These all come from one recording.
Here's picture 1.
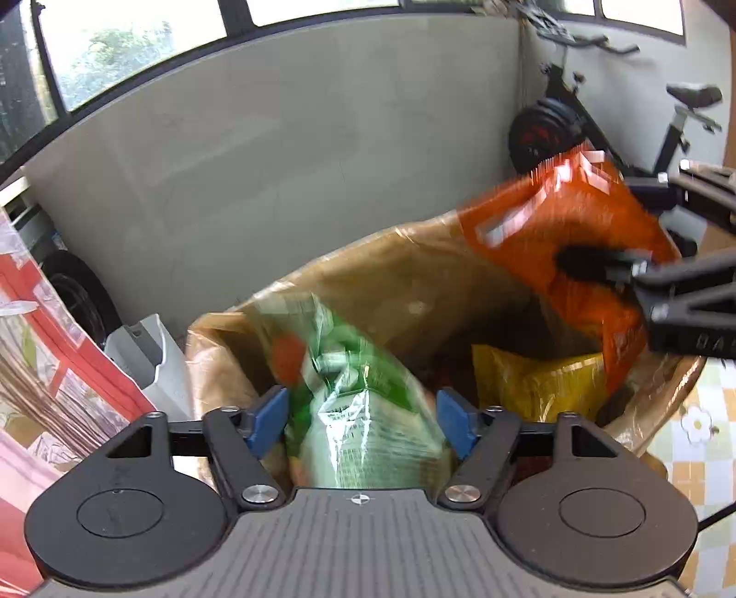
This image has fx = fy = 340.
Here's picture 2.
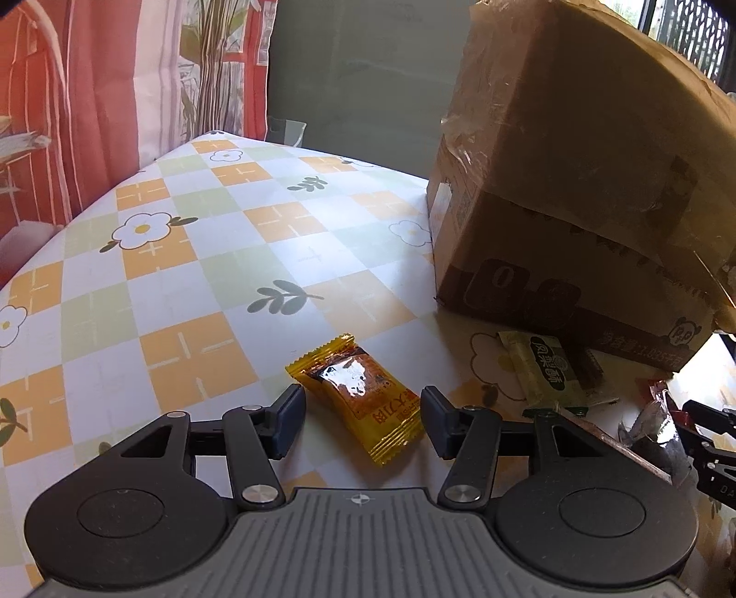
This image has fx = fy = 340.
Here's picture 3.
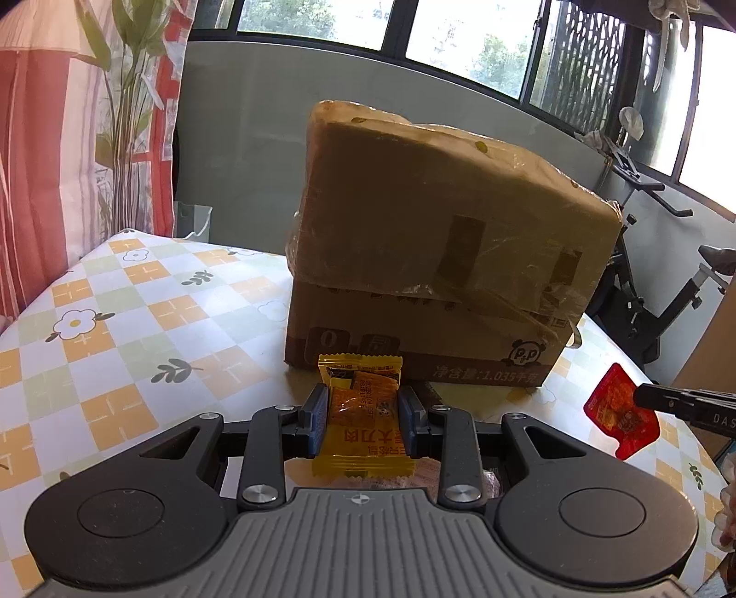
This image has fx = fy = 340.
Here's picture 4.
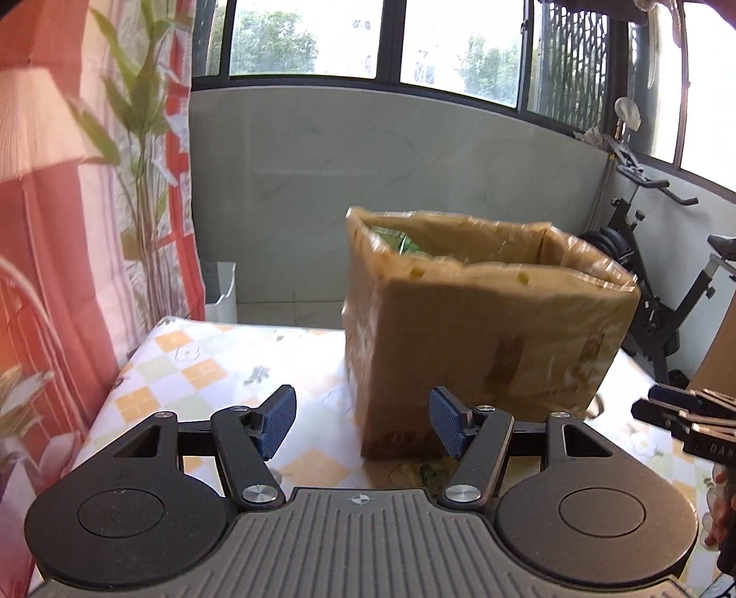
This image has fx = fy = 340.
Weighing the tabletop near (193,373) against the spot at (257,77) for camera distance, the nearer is the tabletop near (193,373).
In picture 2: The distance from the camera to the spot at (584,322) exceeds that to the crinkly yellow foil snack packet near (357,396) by 70 mm.
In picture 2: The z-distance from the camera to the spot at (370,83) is 1113 mm.
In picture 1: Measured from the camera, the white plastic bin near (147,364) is 929 mm away.
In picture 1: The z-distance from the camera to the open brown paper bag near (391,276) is 230 mm.
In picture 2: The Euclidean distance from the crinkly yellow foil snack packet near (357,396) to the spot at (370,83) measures 1328 mm.
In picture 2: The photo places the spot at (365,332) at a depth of 210 mm.
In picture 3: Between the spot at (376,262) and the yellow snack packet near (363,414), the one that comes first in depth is the yellow snack packet near (363,414).
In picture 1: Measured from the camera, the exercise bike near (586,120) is 1026 mm away.
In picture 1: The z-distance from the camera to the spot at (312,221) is 1349 mm.
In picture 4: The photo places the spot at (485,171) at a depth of 1472 mm.
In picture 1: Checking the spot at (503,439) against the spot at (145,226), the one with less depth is the spot at (503,439).
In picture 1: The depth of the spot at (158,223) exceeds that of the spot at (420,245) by 808 mm.
